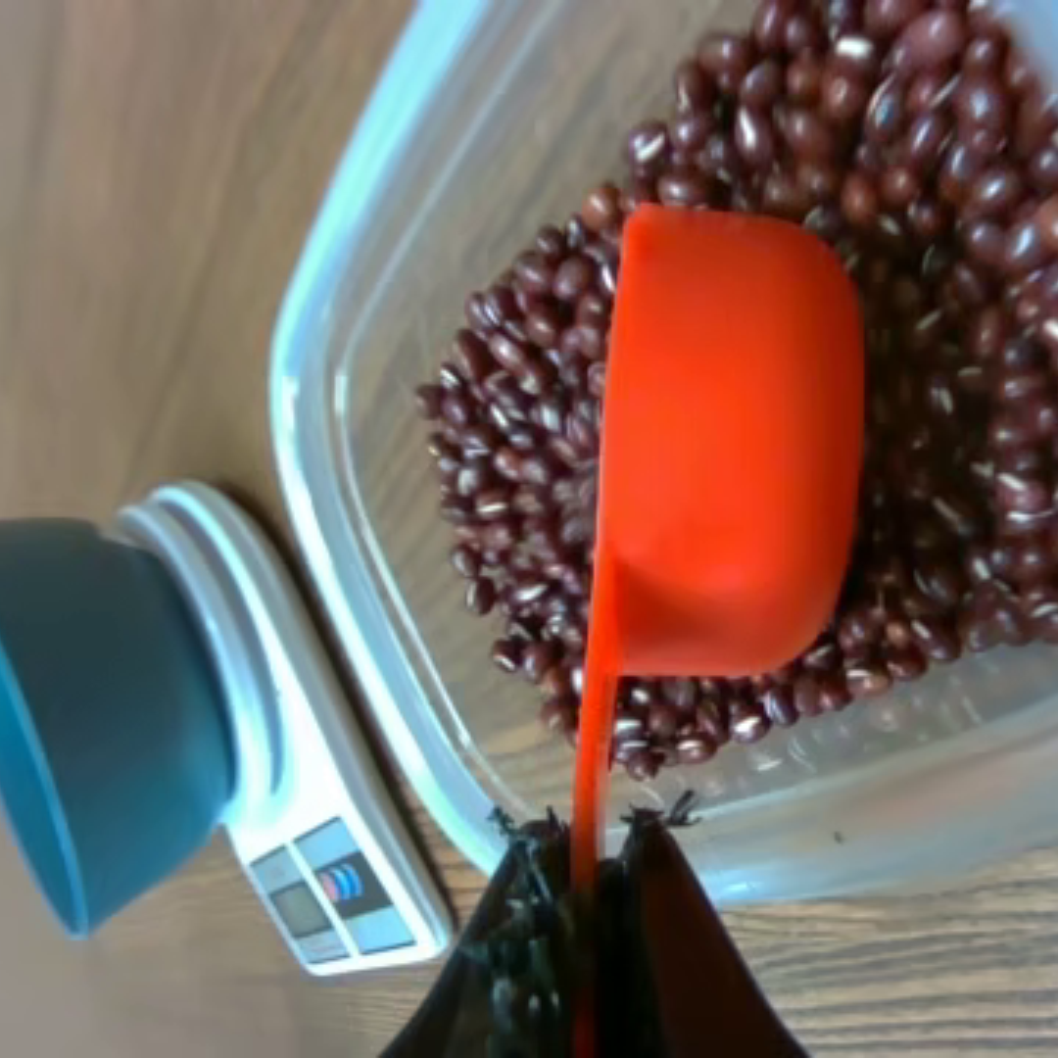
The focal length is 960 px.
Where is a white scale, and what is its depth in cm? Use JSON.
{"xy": [330, 862], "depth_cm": 37.4}
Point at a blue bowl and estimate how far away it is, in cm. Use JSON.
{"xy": [77, 659], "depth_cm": 31.3}
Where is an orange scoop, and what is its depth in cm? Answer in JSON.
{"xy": [736, 333], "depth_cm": 10.5}
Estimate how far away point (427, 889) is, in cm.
34.7
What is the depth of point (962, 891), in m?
0.18
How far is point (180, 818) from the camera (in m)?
0.34
